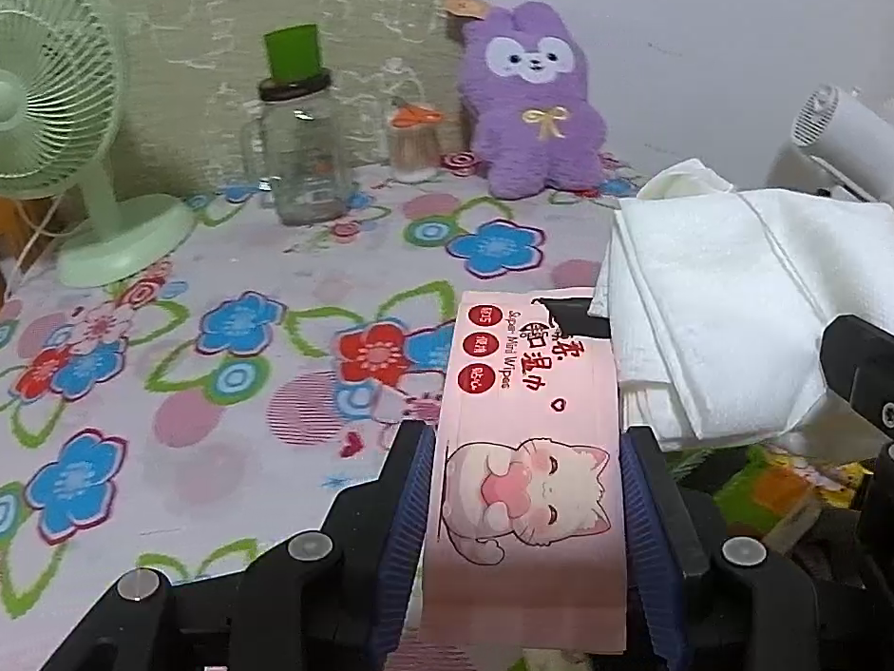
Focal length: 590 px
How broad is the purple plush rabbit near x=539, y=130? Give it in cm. It measures about 11.6 cm.
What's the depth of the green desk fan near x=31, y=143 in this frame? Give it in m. I'd estimate 0.344 m.
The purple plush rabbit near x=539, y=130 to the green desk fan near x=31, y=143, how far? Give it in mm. Approximately 467 mm.
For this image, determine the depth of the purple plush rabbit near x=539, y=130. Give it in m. Roughly 0.547 m.
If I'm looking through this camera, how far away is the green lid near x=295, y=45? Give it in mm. The camera is 460 mm from the green lid near x=295, y=45.
